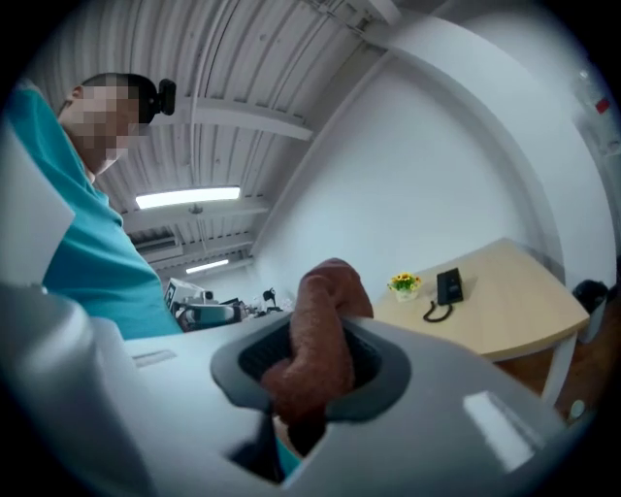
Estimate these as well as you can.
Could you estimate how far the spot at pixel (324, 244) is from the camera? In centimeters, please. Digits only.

206.5

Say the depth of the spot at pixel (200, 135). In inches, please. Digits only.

48.4

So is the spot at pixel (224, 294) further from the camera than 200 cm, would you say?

yep

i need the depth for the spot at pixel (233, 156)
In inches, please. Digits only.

69.0

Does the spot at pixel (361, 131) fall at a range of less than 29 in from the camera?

nope

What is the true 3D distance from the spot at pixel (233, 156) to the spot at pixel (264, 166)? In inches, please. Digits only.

21.8

